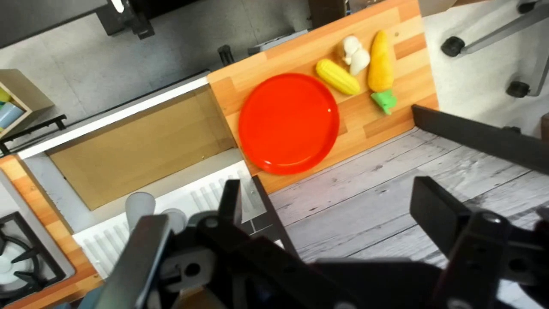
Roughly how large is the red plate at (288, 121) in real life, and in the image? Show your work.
Physical size ~ 17.7 cm
Opposite edges: (288, 73), (288, 174)
Size in the image = 174 - 73 = 101 px
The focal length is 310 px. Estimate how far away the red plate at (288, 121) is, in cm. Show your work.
Distance = focal length * physical size / size in the image = 310 * 17.7 / 101 = 54.3 cm
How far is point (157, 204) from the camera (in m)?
0.56
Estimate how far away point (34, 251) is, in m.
0.52
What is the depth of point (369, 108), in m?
0.58
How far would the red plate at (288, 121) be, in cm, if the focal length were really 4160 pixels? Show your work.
Distance = focal length * physical size / size in the image = 4160 * 17.7 / 101 = 729.0 cm
